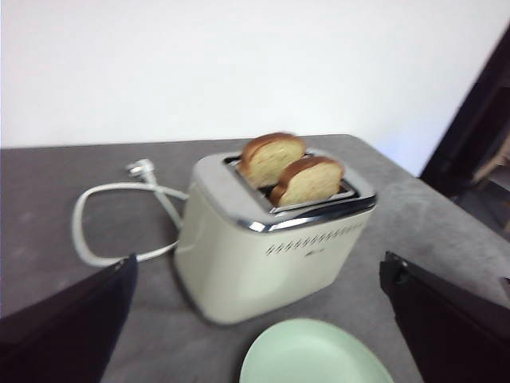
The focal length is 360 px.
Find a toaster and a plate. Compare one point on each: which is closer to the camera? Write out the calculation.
Toaster: at (263, 248), depth ≈ 40.0 cm
Plate: at (315, 354), depth ≈ 47.0 cm
Depths: 40.0 < 47.0
Closer to the camera: toaster
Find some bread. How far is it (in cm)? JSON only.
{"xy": [311, 179], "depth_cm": 43.8}
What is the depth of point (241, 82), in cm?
86.8
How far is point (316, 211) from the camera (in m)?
0.43
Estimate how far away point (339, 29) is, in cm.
92.7
